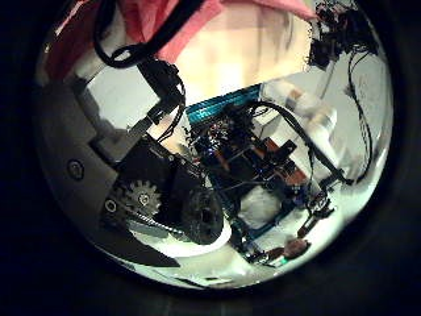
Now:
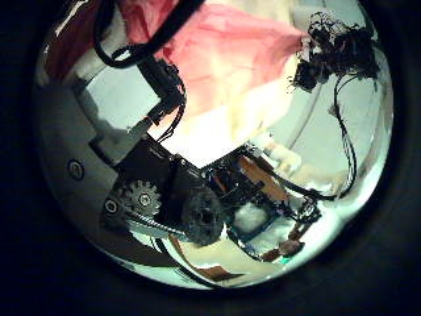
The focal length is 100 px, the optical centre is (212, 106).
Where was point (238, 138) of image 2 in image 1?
[251, 66]
